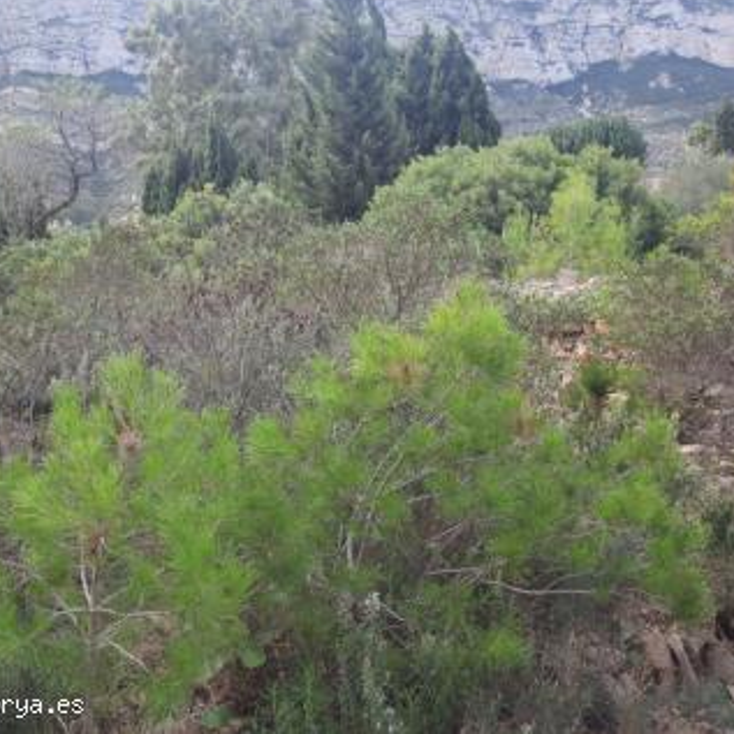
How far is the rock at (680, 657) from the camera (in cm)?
322.9
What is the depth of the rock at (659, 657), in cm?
315.8
